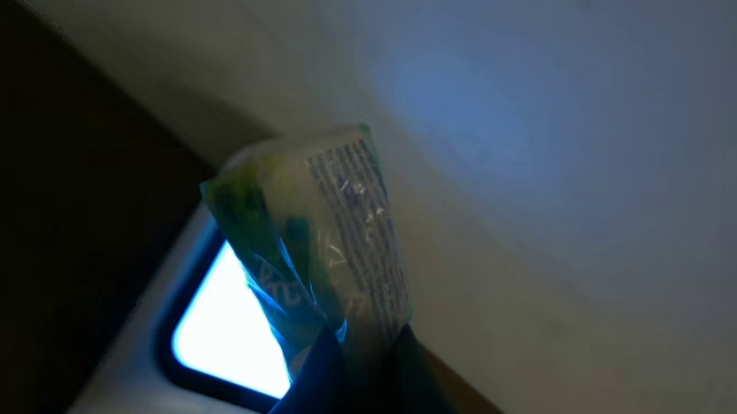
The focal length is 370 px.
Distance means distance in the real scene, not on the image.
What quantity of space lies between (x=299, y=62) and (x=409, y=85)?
0.053 meters

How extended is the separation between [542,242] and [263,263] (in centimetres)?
16.3

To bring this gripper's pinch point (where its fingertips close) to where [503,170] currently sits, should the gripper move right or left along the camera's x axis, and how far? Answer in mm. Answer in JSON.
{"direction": "right", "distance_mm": 67}

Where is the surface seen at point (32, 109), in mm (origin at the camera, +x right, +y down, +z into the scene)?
(-157, -45, 174)

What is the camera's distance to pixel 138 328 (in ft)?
0.378

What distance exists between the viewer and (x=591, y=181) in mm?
171

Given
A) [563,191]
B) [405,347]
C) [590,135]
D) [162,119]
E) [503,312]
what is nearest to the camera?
[405,347]

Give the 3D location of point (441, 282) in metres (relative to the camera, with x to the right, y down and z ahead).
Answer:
(0.050, 0.051, 0.246)

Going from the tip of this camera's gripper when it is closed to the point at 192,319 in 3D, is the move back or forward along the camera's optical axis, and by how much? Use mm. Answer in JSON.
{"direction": "forward", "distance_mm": 29}

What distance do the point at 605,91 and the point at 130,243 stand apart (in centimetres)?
22.1

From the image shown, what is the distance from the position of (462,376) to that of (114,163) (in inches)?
11.67

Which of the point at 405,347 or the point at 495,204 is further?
the point at 495,204

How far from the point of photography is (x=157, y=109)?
212 mm

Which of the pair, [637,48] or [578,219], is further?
[578,219]

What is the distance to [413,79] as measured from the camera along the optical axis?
0.542ft

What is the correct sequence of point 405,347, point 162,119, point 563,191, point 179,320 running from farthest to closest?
1. point 162,119
2. point 563,191
3. point 179,320
4. point 405,347

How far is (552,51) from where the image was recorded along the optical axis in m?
0.142

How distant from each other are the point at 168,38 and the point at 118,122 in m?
0.053

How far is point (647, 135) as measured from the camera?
150mm

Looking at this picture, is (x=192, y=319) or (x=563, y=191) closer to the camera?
(x=192, y=319)

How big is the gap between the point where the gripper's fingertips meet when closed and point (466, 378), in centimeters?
26.3

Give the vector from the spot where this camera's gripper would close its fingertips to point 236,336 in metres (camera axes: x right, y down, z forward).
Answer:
(-0.045, 0.012, 0.037)

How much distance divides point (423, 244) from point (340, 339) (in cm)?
15.4

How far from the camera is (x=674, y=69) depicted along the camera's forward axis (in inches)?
5.27

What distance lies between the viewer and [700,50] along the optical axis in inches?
5.04

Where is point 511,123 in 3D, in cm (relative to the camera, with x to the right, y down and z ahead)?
(6.5, -3.6, 16.4)

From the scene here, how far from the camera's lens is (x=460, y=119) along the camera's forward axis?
0.170 meters
